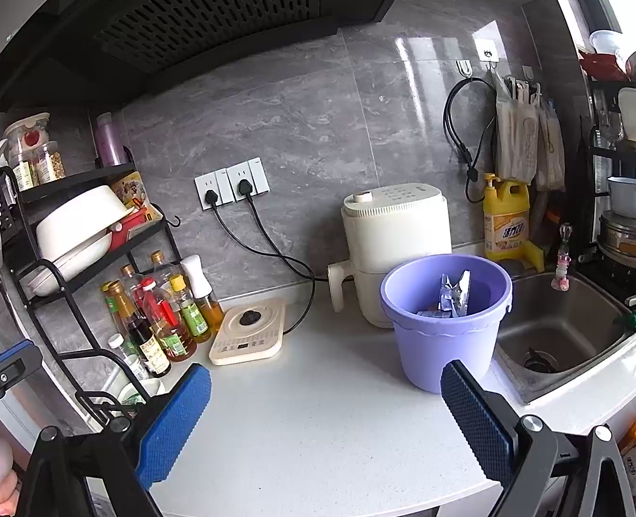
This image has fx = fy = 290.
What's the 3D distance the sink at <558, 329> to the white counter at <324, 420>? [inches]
26.3
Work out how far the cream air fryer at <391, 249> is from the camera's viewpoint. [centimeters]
50.5
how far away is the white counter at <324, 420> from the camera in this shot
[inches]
16.1
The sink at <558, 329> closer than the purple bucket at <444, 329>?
No
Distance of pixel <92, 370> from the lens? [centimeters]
48.1
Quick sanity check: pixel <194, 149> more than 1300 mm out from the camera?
No
